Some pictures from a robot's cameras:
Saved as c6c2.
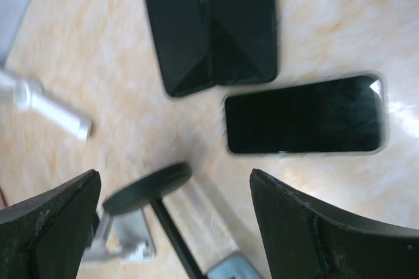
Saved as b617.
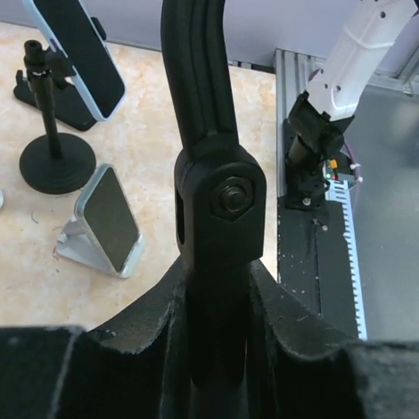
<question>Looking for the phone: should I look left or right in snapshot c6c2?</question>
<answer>Right.</answer>
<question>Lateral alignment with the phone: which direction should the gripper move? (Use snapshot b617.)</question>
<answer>Left.</answer>
